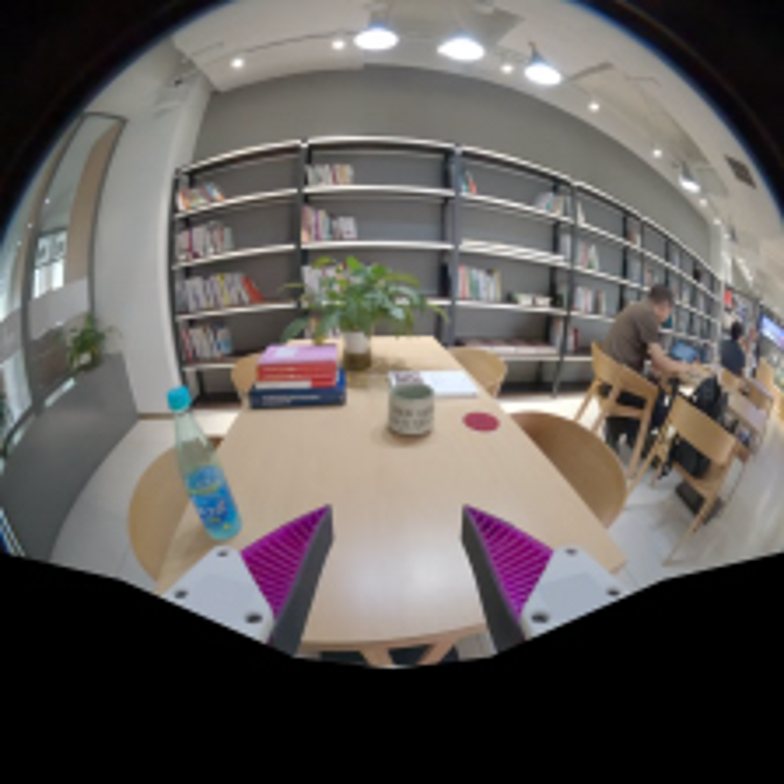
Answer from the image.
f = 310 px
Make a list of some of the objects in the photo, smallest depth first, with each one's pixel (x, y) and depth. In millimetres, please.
blue plastic bottle: [204, 481]; 324 mm
white ceramic mug: [411, 411]; 614 mm
wooden chair: [579, 456]; 682 mm
red round coaster: [481, 421]; 710 mm
stacked book: [285, 376]; 740 mm
open white book: [442, 383]; 883 mm
wooden chair: [484, 365]; 1273 mm
stacked book: [208, 194]; 1604 mm
stacked book: [204, 239]; 1759 mm
stacked book: [316, 225]; 1866 mm
stacked book: [225, 288]; 1960 mm
stacked book: [208, 341]; 2122 mm
stacked book: [474, 285]; 2188 mm

